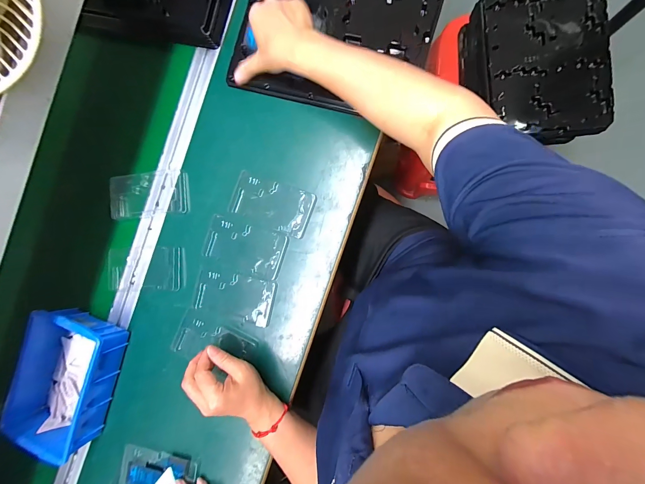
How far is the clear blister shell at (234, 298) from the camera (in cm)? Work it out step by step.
Edges: (196, 289), (273, 306)
Physical span: about 12.5 cm
Apparent span = sqrt((273 - 196)^2 + (306 - 289)^2) = 79 px
Focal length: about 290 px
Depth = focal length * physical span / apparent span = 290 * 12.5 / 79 = 45.9 cm
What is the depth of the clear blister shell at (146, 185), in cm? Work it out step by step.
Edges: (109, 200), (189, 190)
Physical span: about 13.4 cm
Apparent span = sqrt((189 - 109)^2 + (200 - 190)^2) = 81 px
Depth = focal length * physical span / apparent span = 290 * 13.4 / 81 = 48.0 cm
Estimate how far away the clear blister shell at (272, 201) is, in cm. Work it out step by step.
Edges: (234, 192), (310, 218)
Physical span: about 12.7 cm
Apparent span = sqrt((310 - 234)^2 + (218 - 192)^2) = 80 px
Depth = focal length * physical span / apparent span = 290 * 12.7 / 80 = 46.0 cm
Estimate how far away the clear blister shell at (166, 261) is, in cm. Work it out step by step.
Edges: (106, 267), (186, 267)
Physical span: about 13.3 cm
Apparent span = 186 - 106 = 80 px
Depth = focal length * physical span / apparent span = 290 * 13.3 / 80 = 48.2 cm
